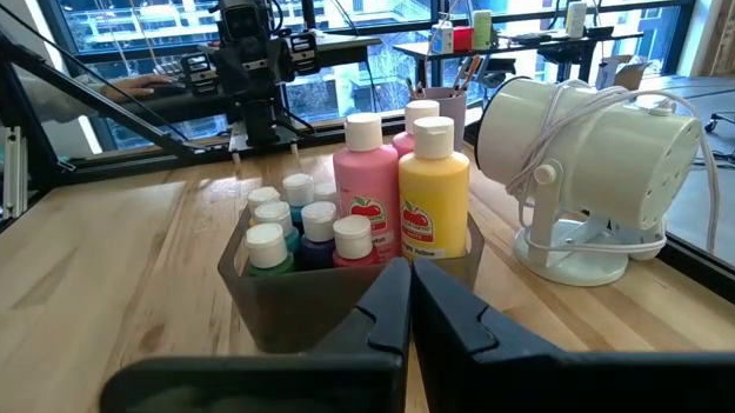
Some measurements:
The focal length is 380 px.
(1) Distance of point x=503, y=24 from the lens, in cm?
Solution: 361.1 centimetres
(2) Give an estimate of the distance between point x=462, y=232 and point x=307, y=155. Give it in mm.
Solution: 445 millimetres
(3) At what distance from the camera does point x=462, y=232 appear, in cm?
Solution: 27.5 centimetres
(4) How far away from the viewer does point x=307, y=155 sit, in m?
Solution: 0.670 metres
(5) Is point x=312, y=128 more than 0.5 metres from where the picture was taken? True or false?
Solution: true
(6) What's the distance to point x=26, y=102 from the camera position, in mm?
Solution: 611 millimetres
